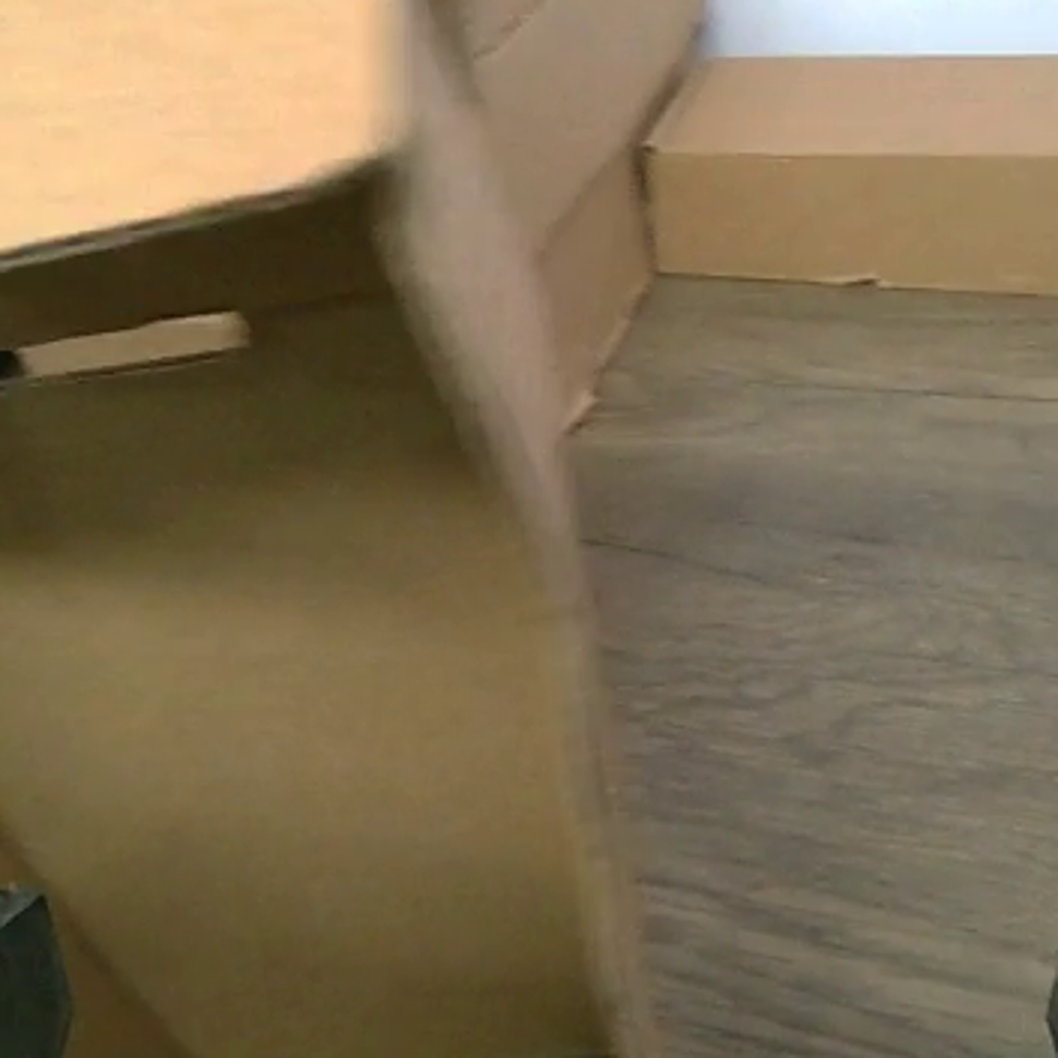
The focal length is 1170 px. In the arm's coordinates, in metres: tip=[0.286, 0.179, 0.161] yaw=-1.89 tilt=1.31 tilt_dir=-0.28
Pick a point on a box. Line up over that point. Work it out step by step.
Box: pixel (975, 175)
Going straight down, the gripper lands: below the image
Error right in the image: about 0.133 m
Error up in the image: about 0.343 m
Image right, in the arm's axes = (cos(yaw), sin(yaw)) = (cos(-1.89), sin(-1.89)) = (-0.314, -0.949)
Image up, in the arm's axes = (-sin(yaw), cos(yaw)) = (0.949, -0.314)
Move = error right * image right + error up * image up = 0.133 * (-0.314, -0.949) + 0.343 * (0.949, -0.314) = (0.284, -0.234) m
Goal = tip + move = (0.286, 0.179) + (0.284, -0.234) = (0.570, -0.055) m
Distance to move = sqrt(0.284^2 + (-0.234)^2) = 0.368 m
Already lined up (within 0.02 m)? 0.368 >= 0.02, so no
